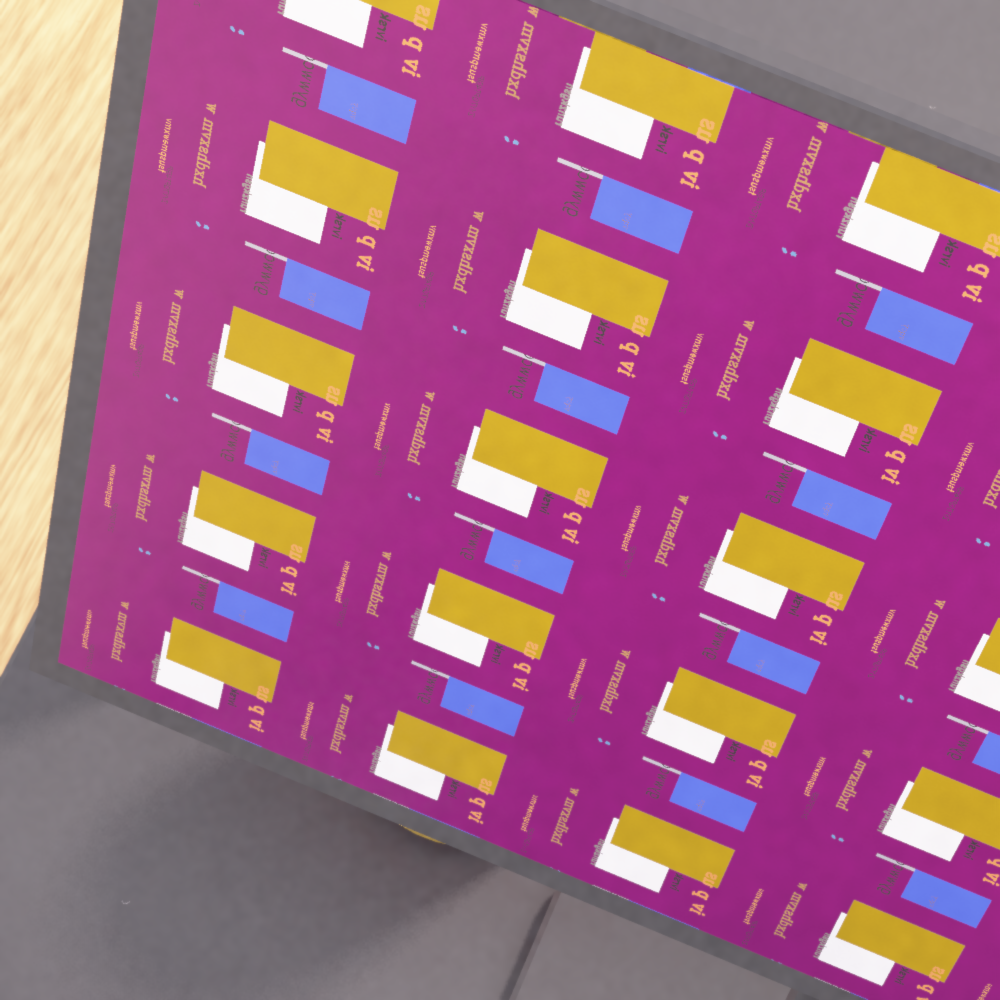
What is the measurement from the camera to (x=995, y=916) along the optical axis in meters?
1.012

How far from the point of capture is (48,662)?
108.7cm

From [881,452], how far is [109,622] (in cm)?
27.7

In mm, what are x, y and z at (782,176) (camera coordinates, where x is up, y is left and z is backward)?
(76, -66, -830)

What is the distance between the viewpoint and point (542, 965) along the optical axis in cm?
117.9

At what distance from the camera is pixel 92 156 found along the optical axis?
8.326 ft

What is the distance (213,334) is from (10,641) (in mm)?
1360

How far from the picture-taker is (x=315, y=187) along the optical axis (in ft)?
2.917

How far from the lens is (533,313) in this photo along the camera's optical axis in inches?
35.23

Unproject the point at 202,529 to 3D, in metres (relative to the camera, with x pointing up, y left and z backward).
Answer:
(-0.008, 0.085, -1.009)

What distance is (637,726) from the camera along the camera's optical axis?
3.299ft

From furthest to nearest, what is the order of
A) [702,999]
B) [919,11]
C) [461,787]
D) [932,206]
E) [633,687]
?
[919,11] > [702,999] > [461,787] > [633,687] > [932,206]

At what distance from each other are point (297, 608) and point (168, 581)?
4.1 centimetres

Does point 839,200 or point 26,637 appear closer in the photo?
point 839,200

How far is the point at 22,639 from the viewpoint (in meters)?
1.232

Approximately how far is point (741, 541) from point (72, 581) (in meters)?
0.224

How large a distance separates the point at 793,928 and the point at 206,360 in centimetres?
25.3

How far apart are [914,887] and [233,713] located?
212mm

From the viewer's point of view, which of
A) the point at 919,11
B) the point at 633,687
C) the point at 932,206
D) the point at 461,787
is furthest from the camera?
the point at 919,11

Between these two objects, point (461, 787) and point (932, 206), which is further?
point (461, 787)

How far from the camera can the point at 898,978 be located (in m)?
1.051

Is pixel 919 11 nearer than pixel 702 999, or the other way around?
pixel 702 999

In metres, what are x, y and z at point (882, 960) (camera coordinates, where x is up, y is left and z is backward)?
(-0.136, -0.113, -1.047)
